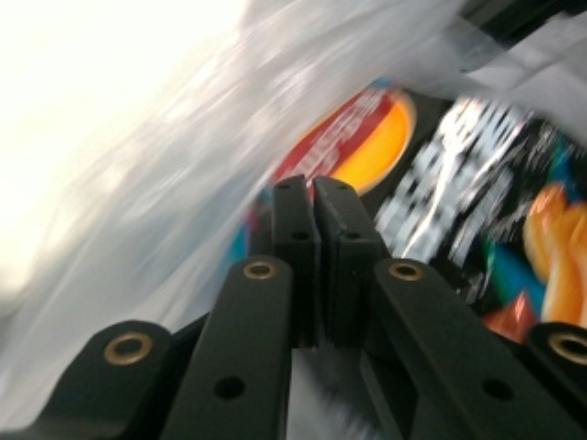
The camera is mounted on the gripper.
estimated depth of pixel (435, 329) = 0.061 m.
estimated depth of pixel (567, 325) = 0.066 m.
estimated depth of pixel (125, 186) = 0.193 m.
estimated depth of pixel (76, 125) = 0.199 m.
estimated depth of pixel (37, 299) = 0.166 m.
